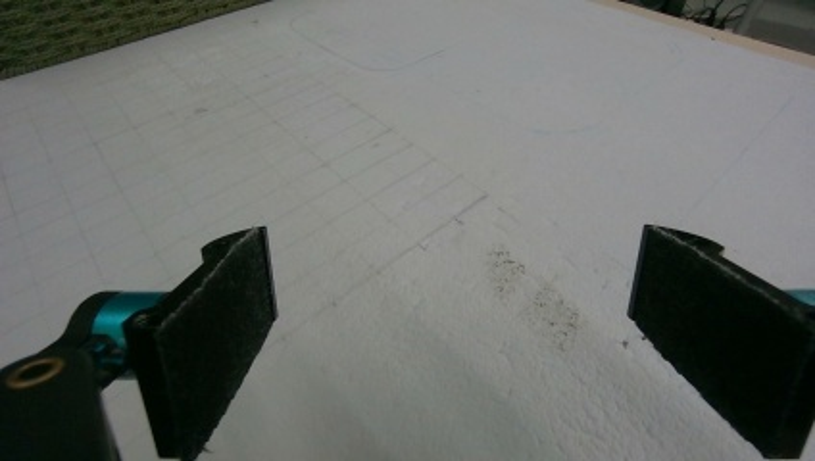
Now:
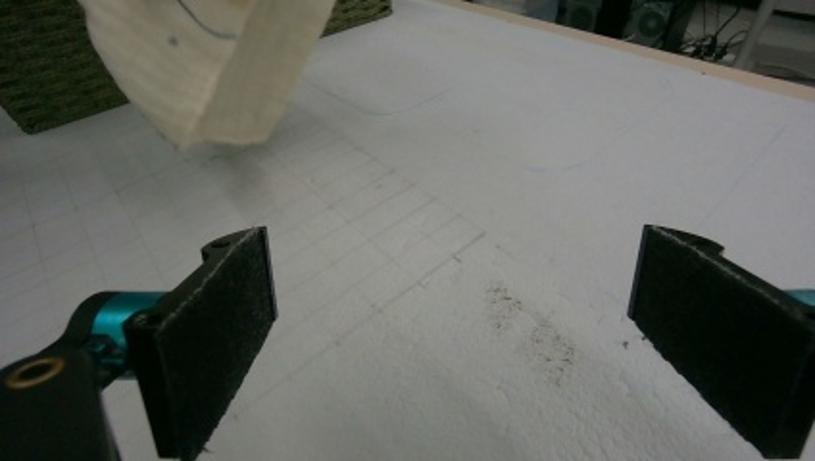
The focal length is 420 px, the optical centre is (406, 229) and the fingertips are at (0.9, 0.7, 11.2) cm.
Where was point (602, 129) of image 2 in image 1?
[608, 93]
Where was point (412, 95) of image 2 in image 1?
[411, 51]
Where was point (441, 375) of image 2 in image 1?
[441, 338]
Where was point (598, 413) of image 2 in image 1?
[602, 378]
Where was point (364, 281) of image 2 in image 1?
[361, 242]
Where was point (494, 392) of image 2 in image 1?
[497, 356]
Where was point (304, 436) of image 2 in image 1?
[300, 398]
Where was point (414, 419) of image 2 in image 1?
[414, 382]
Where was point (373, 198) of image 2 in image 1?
[370, 157]
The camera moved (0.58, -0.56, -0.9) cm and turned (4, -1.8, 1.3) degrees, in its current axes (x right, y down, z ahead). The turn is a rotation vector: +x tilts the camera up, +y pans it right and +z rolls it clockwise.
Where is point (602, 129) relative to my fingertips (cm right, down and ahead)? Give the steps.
Match in image 1: (608, 93)
Lens distortion: small
Corrected for the turn = (608, 93) rotated by (-4, 1.8, -1.3) degrees = (617, 118)
Parallax in x = 617 - 602 = 15 px
Pixels from centre = 617 - 406 = 211 px
Depth = (focal length * move right - pixels from centre * move ahead) / parallax = (420 * 0.58 - 211 * (-0.9)) / 15 = (243.6 - (-189.9)) / 15 = 433.5 / 15 = 28.9 cm
Right of the camera ~ 13.6 cm
Down from the camera ~ -7.0 cm
Offset = (right, down, depth) - fingertips = (13.6, -7.0, 28.9) - (0.9, 0.7, 11.2) = (12.7, -7.7, 17.7) cm
Is that point where the fingertips would close? no
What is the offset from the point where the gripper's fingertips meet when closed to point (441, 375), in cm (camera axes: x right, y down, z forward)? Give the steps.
Match in image 1: (441, 338)
Lens distortion: small
Corrected for the turn = (441, 338) rotated by (-4, 1.8, -1.3) degrees = (458, 369)
Parallax in x = 458 - 441 = 17 px
Pixels from centre = 458 - 406 = 52 px
Depth = (focal length * move right - pixels from centre * move ahead) / parallax = (420 * 0.58 - 52 * (-0.9)) / 17 = (243.6 - (-46.8)) / 17 = 290.4 / 17 = 17.1 cm
Right of the camera = (x - centre x) * depth / focal length = (441 - 406) * 17.1 / 420 = 1.4 cm
Down from the camera = (y - centre y) * depth / focal length = (375 - 229) * 17.1 / 420 = 5.9 cm
Offset = (right, down, depth) - fingertips = (1.4, 5.9, 17.1) - (0.9, 0.7, 11.2) = (0.5, 5.2, 5.9) cm
Is that point where the fingertips would close? no
